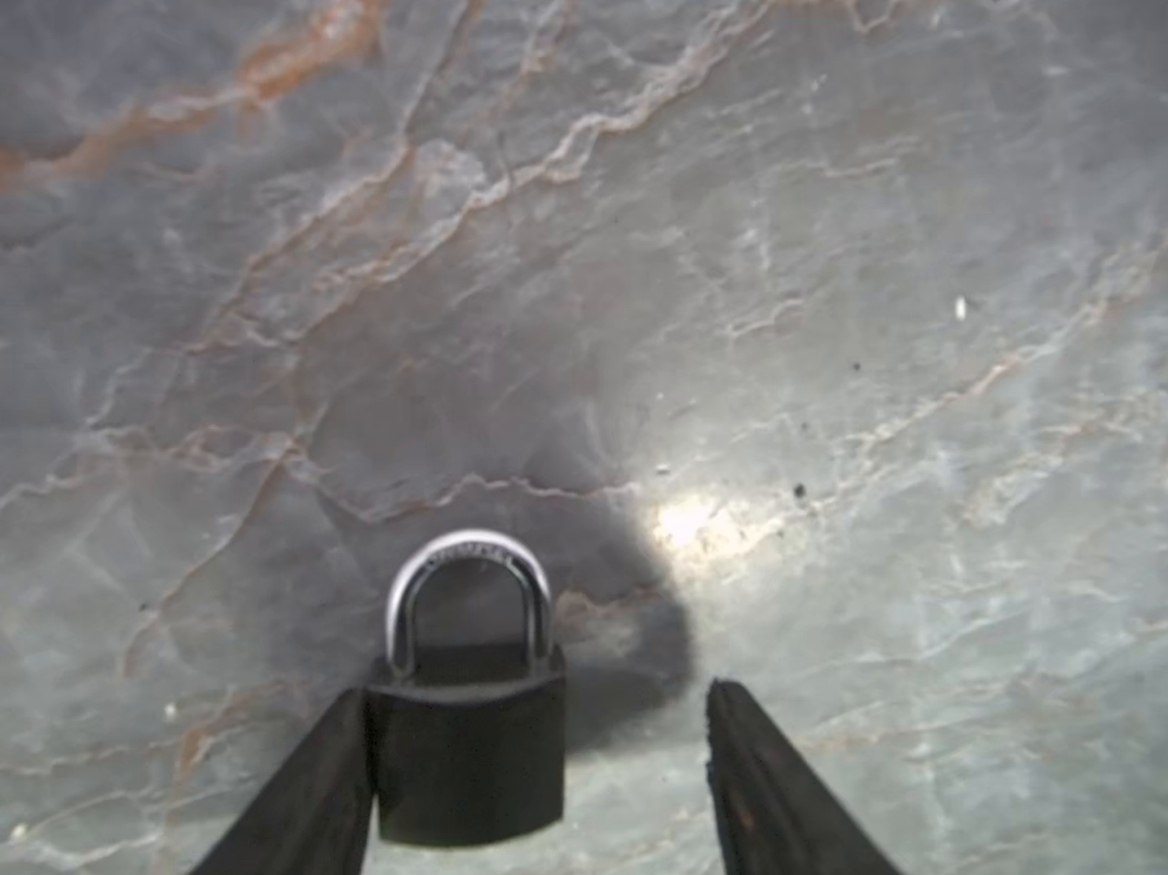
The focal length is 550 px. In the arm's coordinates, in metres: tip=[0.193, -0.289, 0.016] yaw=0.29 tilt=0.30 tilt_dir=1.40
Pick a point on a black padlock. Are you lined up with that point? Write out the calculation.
Black padlock: at (463, 705)
Where the gripper would land: (525, 726)
Gap right in the picture ≈ -0.011 m
Gap up in the picture ≈ 0.009 m
Picture right, in the arm's axes = (cos(yaw), sin(yaw)) = (cos(0.29), sin(0.29)) = (0.958, 0.286)
Picture up, in the arm's axes = (-sin(yaw), cos(yaw)) = (-0.286, 0.958)
Move = gap right · picture right + gap up · picture up = -0.011 · (0.958, 0.286) + 0.009 · (-0.286, 0.958) = (-0.013, 0.005) m
Target = tip + move = (0.193, -0.289) + (-0.013, 0.005) = (0.180, -0.284) m
Length of the move = √((-0.013)² + 0.005²) = 0.014 m
Lined up (within 0.02 m)? 0.014 < 0.02, so yes
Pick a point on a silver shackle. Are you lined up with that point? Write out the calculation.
Silver shackle: at (473, 543)
Where the gripper would land: (525, 726)
Gap right in the picture ≈ -0.008 m
Gap up in the picture ≈ 0.029 m
Picture right, in the arm's axes = (cos(yaw), sin(yaw)) = (cos(0.29), sin(0.29)) = (0.958, 0.286)
Picture up, in the arm's axes = (-sin(yaw), cos(yaw)) = (-0.286, 0.958)
Move = gap right · picture right + gap up · picture up = -0.008 · (0.958, 0.286) + 0.029 · (-0.286, 0.958) = (-0.016, 0.025) m
Target = tip + move = (0.193, -0.289) + (-0.016, 0.025) = (0.177, -0.264) m
Length of the move = √((-0.016)² + 0.025²) = 0.030 m
Lined up (within 0.02 m)? 0.030 ≥ 0.02, so no
